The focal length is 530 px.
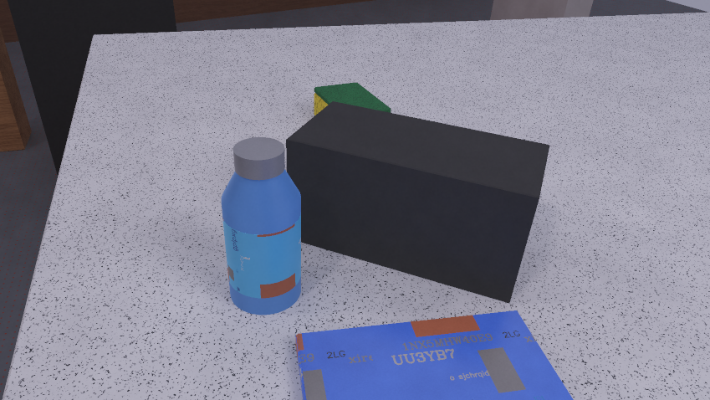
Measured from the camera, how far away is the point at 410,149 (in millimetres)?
370

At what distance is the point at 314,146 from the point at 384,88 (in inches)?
14.84

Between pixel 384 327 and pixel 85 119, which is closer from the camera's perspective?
pixel 384 327

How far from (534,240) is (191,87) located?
47.5cm

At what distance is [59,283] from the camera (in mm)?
364

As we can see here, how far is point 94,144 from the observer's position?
1.770ft

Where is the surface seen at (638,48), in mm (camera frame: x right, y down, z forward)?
(513, -275, 962)

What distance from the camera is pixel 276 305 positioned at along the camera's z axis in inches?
13.67

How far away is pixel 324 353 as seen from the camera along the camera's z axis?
0.311 m

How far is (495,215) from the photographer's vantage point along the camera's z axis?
0.341 meters

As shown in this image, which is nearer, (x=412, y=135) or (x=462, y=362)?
(x=462, y=362)

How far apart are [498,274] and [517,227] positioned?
4.1cm

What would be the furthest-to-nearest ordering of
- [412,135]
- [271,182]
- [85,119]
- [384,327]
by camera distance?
[85,119], [412,135], [384,327], [271,182]

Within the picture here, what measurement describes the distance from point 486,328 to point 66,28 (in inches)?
55.61

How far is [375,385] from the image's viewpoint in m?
0.294

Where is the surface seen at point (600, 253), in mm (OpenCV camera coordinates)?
(198, 43, 427)

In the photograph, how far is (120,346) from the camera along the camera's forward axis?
1.050ft
